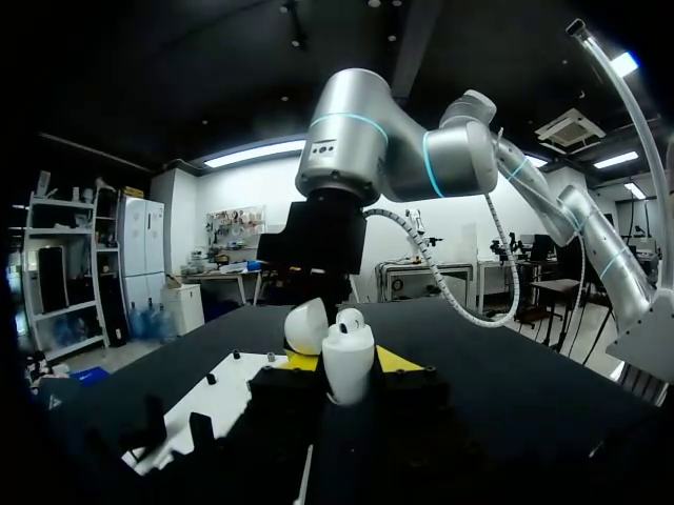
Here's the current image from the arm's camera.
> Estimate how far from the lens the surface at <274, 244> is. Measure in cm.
Approx. 22.0 centimeters
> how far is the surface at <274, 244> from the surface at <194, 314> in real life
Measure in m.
Approx. 2.800 meters
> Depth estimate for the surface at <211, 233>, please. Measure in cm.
Approx. 316.8 centimeters
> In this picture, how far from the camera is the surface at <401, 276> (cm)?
Approx. 292.7 centimeters
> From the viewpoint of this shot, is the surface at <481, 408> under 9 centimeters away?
No
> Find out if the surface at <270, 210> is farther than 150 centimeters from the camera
Yes
